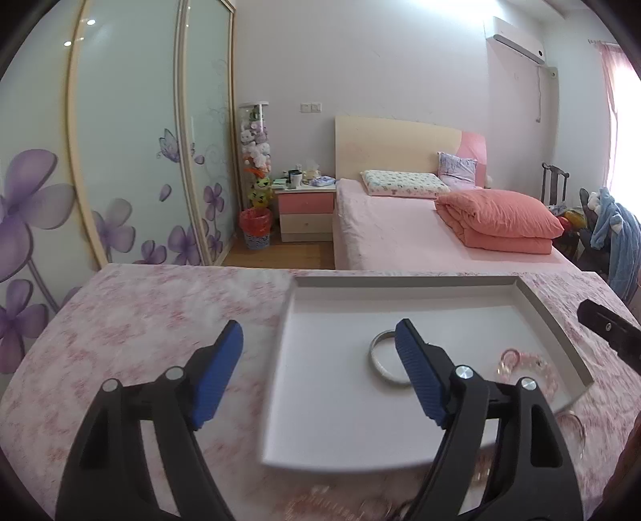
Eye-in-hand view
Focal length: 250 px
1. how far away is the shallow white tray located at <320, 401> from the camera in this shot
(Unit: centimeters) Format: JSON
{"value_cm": 18.5}
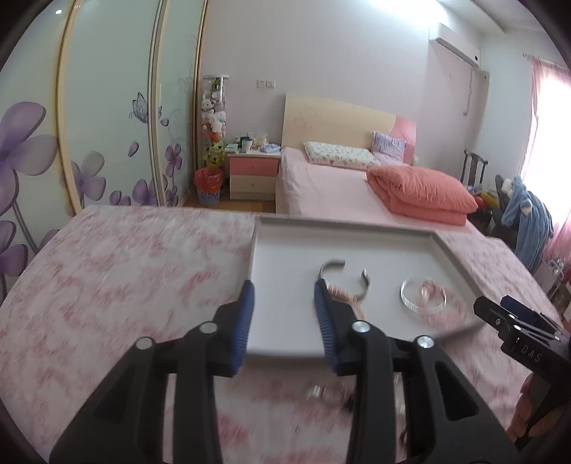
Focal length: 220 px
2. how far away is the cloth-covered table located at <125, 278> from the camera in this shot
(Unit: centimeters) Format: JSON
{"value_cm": 22.6}
